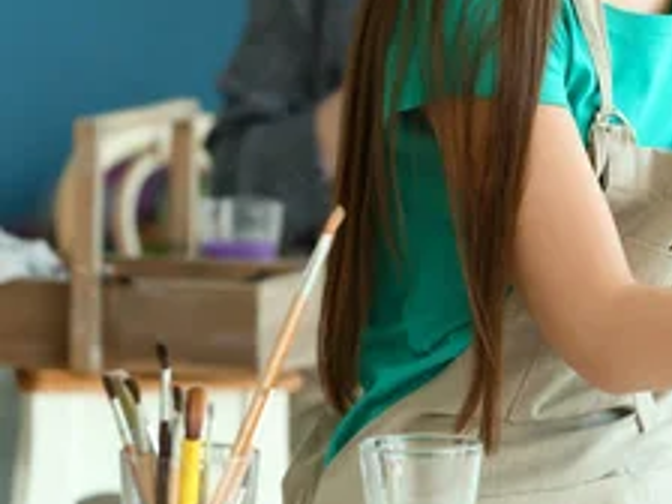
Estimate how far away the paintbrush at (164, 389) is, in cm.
371.2
